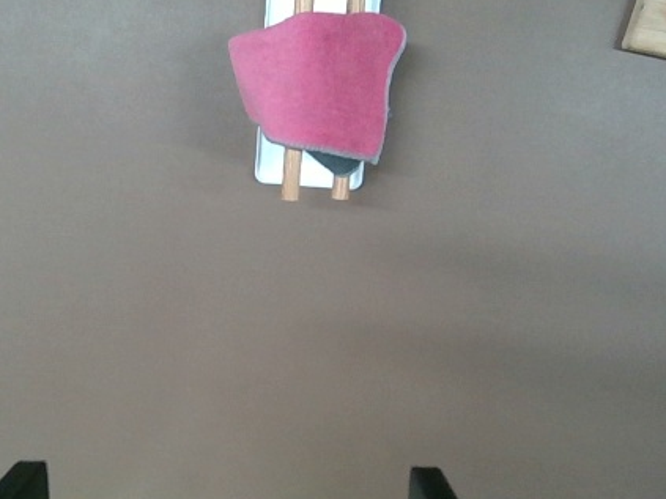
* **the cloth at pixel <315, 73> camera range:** 463 millimetres
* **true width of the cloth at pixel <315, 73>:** 126 millimetres
